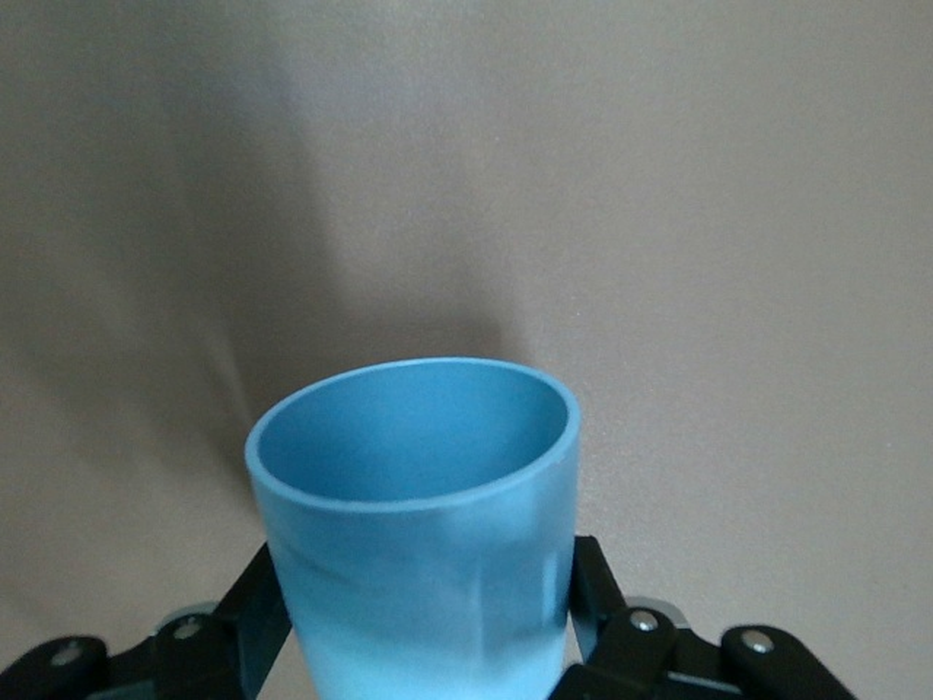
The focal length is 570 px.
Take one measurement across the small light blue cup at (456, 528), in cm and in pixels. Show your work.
Physical size: about 6.7 cm
Endpoints: (266, 528), (573, 528)
Size in pixels = 573 - 266 = 307 px
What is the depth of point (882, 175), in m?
0.185
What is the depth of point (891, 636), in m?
0.214
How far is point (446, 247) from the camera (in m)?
0.170
